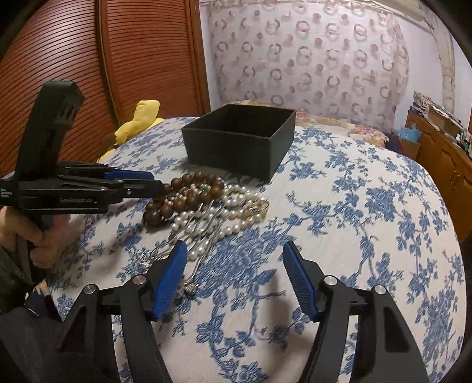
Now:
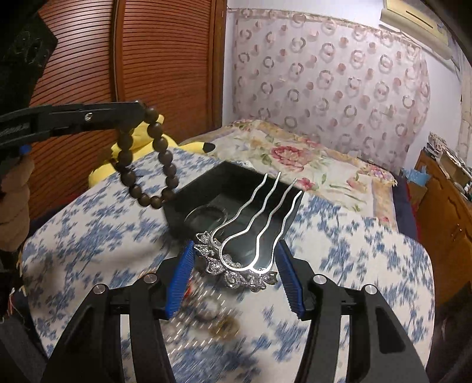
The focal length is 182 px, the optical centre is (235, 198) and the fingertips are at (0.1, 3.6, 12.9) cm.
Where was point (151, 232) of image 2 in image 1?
[170, 165]
